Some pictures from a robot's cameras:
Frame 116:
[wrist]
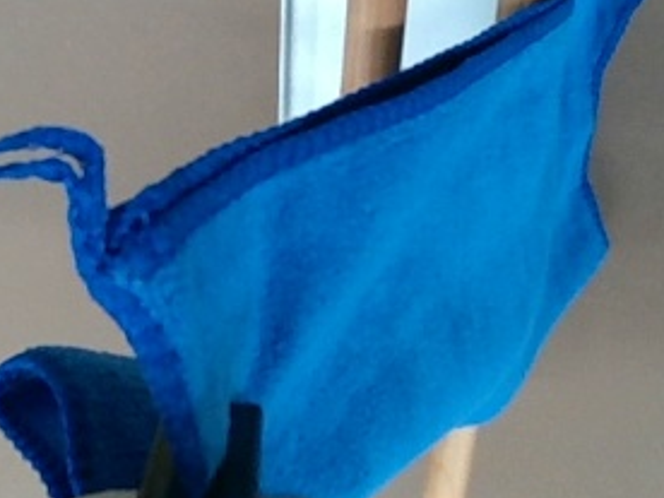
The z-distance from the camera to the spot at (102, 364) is 0.166 m.
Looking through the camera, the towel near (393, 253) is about 0.192 m away.
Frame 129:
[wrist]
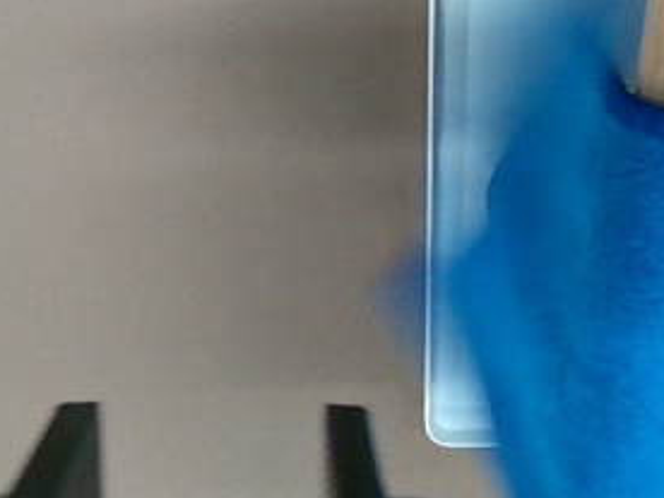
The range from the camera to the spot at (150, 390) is 0.390 m.
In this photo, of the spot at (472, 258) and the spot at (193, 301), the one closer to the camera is the spot at (472, 258).
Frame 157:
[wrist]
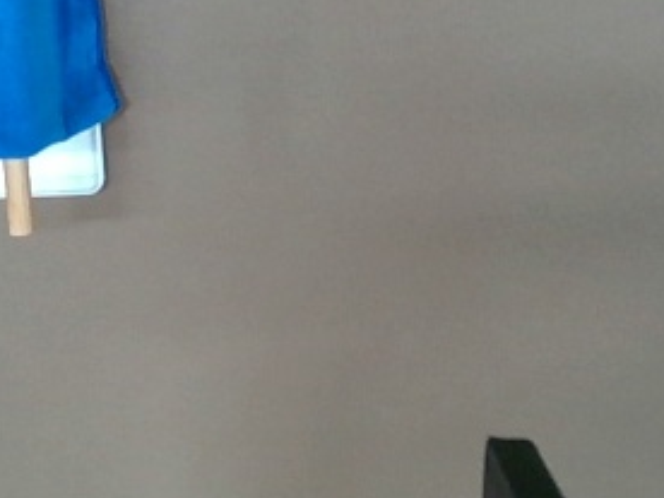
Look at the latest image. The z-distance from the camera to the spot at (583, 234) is 0.665 m.
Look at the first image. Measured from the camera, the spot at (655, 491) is 0.480 m away.
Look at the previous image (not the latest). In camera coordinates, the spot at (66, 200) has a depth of 0.346 m.
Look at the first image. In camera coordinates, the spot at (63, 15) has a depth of 0.367 m.
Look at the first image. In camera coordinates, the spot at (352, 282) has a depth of 0.178 m.
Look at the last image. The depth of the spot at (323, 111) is 0.633 m.
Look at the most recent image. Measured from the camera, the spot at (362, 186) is 0.648 m away.
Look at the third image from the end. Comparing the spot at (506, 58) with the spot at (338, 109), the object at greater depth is the spot at (506, 58).
